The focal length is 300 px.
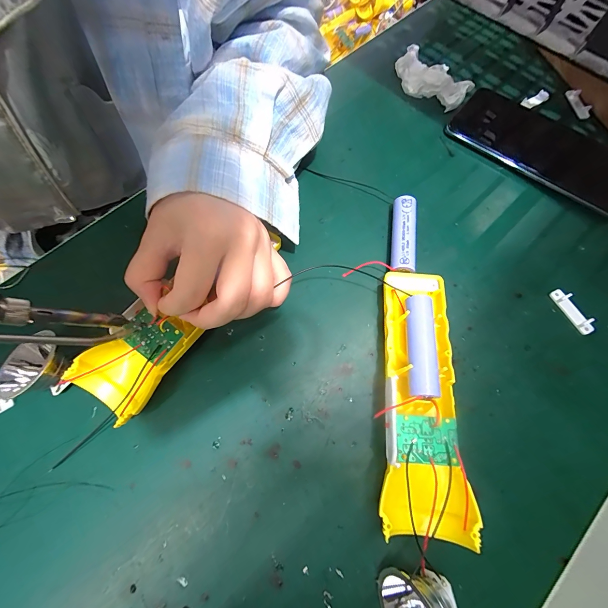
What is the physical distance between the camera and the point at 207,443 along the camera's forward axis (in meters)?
0.196

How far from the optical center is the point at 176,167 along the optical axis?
177 millimetres

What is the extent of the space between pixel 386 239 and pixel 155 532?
0.841 feet

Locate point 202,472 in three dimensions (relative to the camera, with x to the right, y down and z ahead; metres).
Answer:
(-0.064, 0.107, 0.190)

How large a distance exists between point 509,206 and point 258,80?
0.749ft

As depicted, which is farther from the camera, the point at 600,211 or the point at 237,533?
the point at 600,211

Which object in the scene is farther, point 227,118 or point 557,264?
point 557,264

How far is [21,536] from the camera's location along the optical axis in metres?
0.180

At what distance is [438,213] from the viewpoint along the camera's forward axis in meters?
0.262

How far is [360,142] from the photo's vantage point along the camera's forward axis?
0.286 metres

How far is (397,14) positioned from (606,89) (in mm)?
498

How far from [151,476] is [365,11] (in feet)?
2.708

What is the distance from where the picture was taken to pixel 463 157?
280 millimetres

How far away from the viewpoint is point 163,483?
0.619 feet

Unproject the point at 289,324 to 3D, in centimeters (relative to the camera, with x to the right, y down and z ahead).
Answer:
(-1.1, 1.5, 22.4)

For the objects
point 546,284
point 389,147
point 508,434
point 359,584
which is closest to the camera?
point 359,584

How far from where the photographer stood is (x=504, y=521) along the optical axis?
7.36 inches

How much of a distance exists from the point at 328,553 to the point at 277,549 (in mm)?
30

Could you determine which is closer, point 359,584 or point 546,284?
point 359,584

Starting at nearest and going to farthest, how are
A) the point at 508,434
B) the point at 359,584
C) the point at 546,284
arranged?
the point at 359,584, the point at 508,434, the point at 546,284

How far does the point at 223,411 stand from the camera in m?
0.203

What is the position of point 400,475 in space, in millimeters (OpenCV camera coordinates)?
(55, 97, 170)

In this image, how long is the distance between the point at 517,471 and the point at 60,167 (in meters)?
0.384
